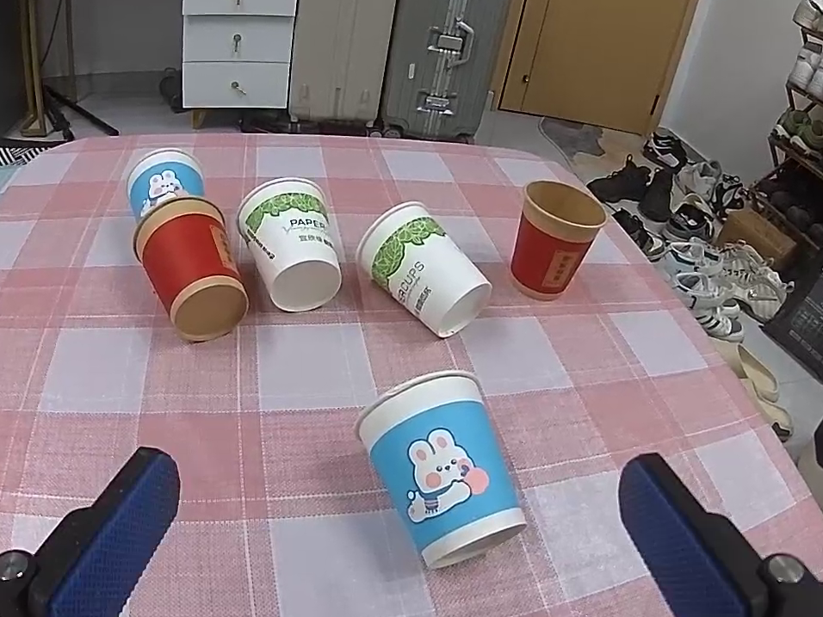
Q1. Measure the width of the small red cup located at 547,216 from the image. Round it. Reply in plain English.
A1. roughly 6 cm

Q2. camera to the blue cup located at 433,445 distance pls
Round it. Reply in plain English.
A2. Looks like 25 cm.

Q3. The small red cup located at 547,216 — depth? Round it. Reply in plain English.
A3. Its depth is about 40 cm.

